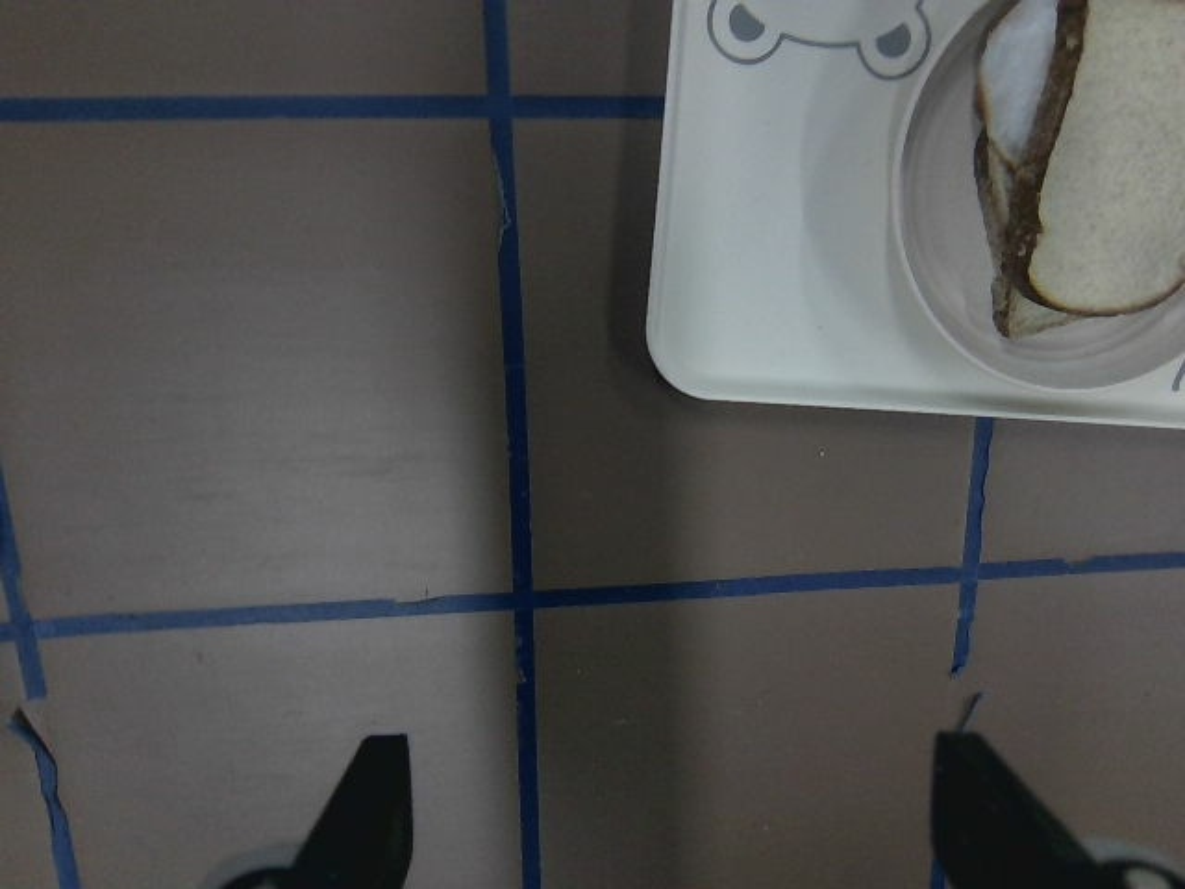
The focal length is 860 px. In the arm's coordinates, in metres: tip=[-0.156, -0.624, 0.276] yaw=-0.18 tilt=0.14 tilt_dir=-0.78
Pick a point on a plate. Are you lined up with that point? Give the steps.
Plate: pixel (1097, 352)
Going straight down, the gripper lands at: (562, 459)
Gap right in the image ≈ 0.280 m
Gap up in the image ≈ 0.046 m
Image right, in the arm's axes = (cos(yaw), sin(yaw)) = (cos(-0.18), sin(-0.18)) = (0.984, -0.179)
Image up, in the arm's axes = (-sin(yaw), cos(yaw)) = (0.179, 0.984)
Move = gap right × image right + gap up × image up = 0.280 × (0.984, -0.179) + 0.046 × (0.179, 0.984) = (0.284, -0.005) m
Target = tip + move = (-0.156, -0.624) + (0.284, -0.005) = (0.128, -0.629) m
Distance to move = √(0.284² + (-0.005)²) = 0.284 m
Lined up (within 0.02 m)? 0.284 ≥ 0.02, so no
